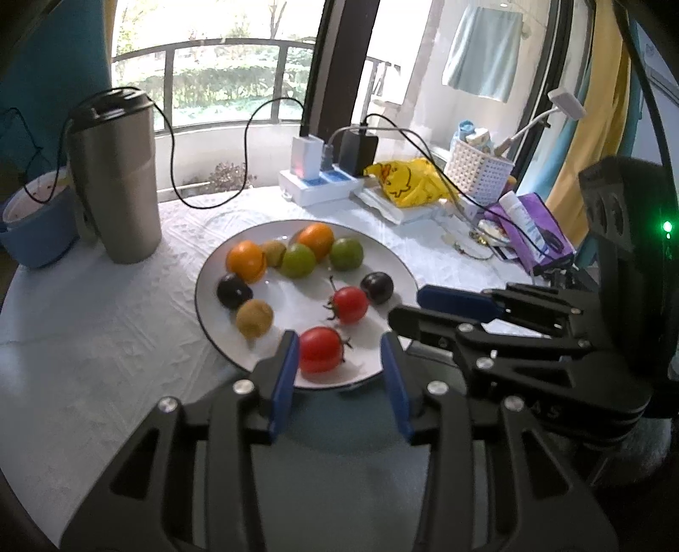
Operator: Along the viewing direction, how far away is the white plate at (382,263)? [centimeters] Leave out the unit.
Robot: 24.4
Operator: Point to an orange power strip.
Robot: Not in frame
